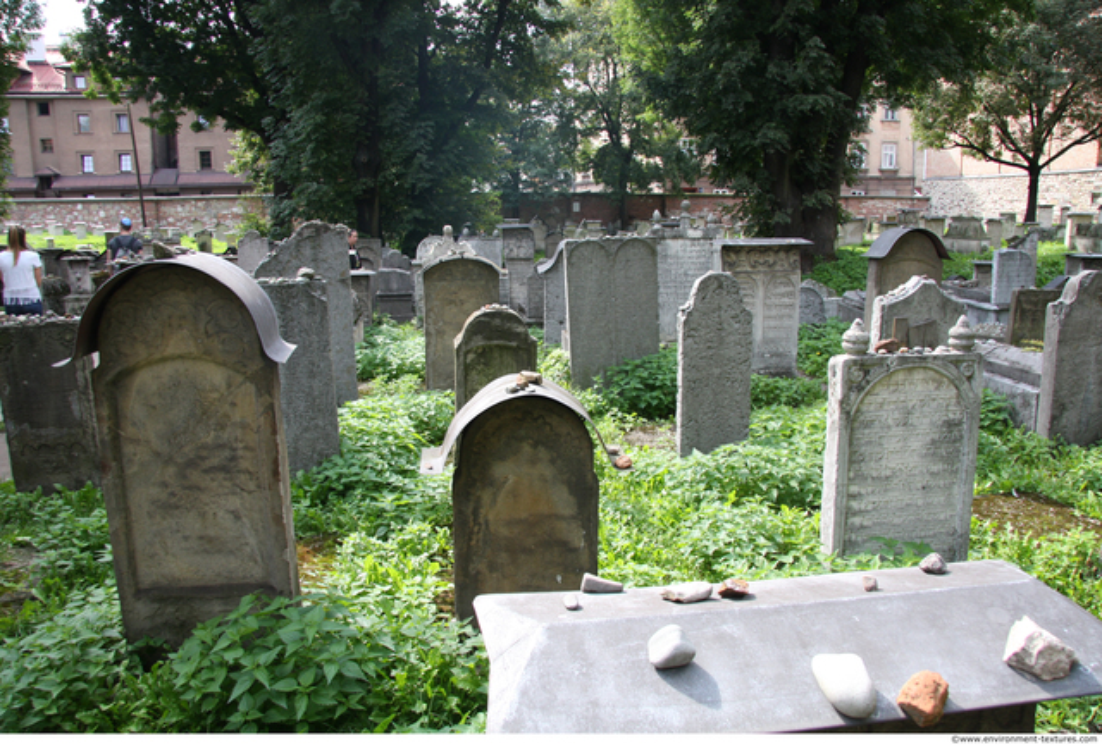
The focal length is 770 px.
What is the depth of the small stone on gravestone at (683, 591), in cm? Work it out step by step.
Edge pixels: (661, 596), (713, 589)
Physical size ≈ 16.8 cm
Size in the image = √((713 - 661)² + (596 - 589)²) = 52 px
Depth = focal length × physical size / size in the image = 770 × 16.8 / 52 = 248.8 cm
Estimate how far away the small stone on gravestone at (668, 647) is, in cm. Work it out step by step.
Edge pixels: (647, 647), (694, 647)
Physical size ≈ 13.2 cm
Size in the image = 694 - 647 = 47 px
Depth = focal length × physical size / size in the image = 770 × 13.2 / 47 = 216.3 cm
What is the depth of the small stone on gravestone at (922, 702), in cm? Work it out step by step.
Edge pixels: (942, 675), (906, 715)
Physical size ≈ 14.6 cm
Size in the image = √((942 - 906)² + (715 - 675)²) = 54 px
Depth = focal length × physical size / size in the image = 770 × 14.6 / 54 = 208.2 cm
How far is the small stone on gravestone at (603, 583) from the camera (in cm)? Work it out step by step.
Edge pixels: (581, 581), (622, 591)
Physical size ≈ 14.5 cm
Size in the image = √((622 - 581)² + (591 - 581)²) = 42 px
Depth = focal length × physical size / size in the image = 770 × 14.5 / 42 = 265.8 cm
